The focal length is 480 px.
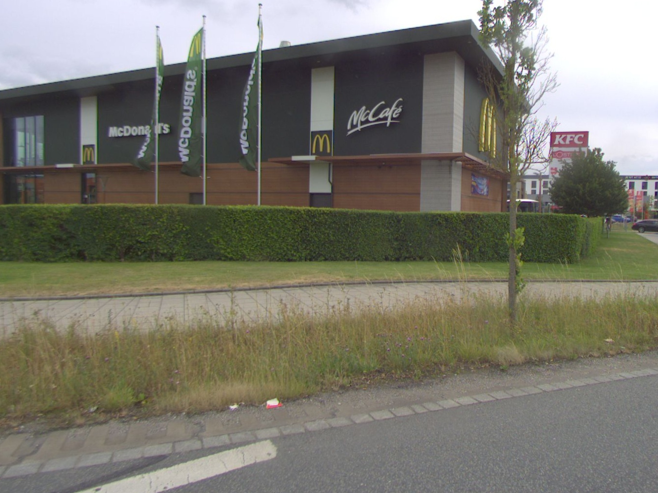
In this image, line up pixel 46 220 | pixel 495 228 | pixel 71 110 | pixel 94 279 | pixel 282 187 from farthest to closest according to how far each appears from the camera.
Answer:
pixel 71 110, pixel 282 187, pixel 495 228, pixel 46 220, pixel 94 279

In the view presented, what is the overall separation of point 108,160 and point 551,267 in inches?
1166

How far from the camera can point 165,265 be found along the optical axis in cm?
1281

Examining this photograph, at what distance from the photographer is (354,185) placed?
24224 millimetres

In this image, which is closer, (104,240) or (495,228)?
(104,240)

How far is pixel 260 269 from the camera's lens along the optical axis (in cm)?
1203

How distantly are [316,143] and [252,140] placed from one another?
436 cm

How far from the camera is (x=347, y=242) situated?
49.6ft

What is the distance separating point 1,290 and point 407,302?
741 cm

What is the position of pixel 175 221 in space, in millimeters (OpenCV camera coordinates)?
(-4302, -682, 14212)

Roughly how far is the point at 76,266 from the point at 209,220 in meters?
3.43

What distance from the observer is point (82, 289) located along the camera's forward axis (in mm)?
9180

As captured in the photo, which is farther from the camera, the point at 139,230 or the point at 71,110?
the point at 71,110

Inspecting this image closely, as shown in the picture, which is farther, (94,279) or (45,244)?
(45,244)

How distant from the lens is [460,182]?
22.6m

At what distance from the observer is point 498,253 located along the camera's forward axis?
15900mm

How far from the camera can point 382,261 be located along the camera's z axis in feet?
47.7

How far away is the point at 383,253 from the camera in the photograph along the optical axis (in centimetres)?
1537

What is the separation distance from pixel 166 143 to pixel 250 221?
19.0 m

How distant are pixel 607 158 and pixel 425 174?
63.7ft

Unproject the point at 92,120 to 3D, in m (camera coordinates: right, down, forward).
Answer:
(-15.93, -8.30, 34.48)

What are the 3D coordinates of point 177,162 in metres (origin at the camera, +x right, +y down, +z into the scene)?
(-8.46, -4.60, 28.30)

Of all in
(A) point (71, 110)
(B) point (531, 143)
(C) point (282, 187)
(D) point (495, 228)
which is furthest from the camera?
(A) point (71, 110)
